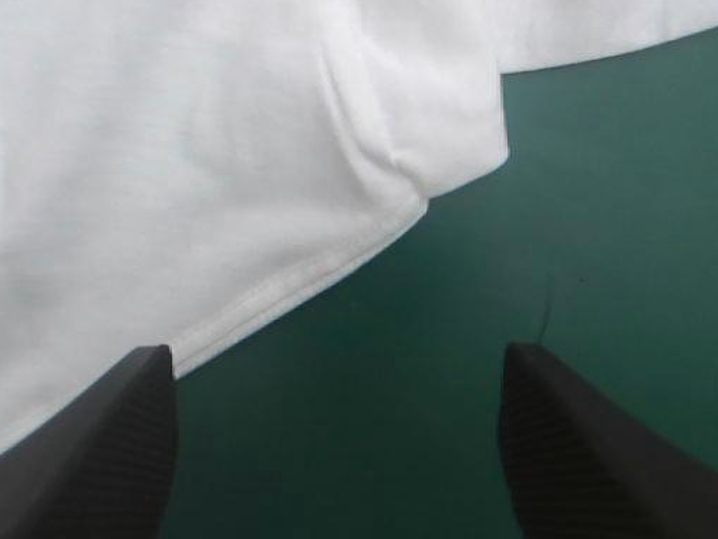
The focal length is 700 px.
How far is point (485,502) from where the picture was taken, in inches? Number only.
8.4

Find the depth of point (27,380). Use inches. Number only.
7.6

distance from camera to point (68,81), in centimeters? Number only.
17.8

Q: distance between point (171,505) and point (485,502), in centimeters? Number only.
9.1

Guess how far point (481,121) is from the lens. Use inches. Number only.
7.5

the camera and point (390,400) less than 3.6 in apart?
no

